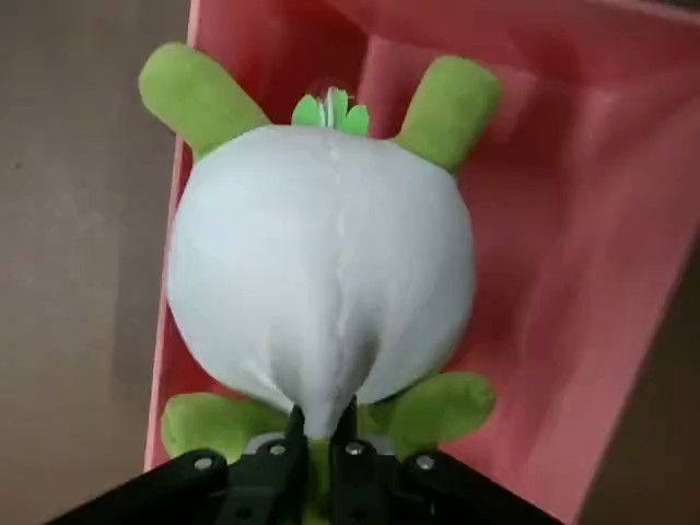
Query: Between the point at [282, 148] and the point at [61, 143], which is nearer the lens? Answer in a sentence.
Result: From the camera's viewpoint, the closer of the point at [61, 143] and the point at [282, 148] is the point at [282, 148].
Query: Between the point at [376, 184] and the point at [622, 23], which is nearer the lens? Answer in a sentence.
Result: From the camera's viewpoint, the closer of the point at [622, 23] and the point at [376, 184] is the point at [376, 184].
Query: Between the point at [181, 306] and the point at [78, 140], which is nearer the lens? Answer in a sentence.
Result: From the camera's viewpoint, the closer of the point at [78, 140] and the point at [181, 306] is the point at [181, 306].
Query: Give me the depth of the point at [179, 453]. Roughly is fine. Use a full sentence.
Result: The distance from the camera to the point at [179, 453] comes out to 14 cm.
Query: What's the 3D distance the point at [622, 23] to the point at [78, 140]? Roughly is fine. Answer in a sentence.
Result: The real-world distance between the point at [622, 23] and the point at [78, 140] is approximately 31 cm.
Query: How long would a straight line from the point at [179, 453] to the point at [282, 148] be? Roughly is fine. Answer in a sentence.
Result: The vector from the point at [179, 453] to the point at [282, 148] has a length of 11 cm.
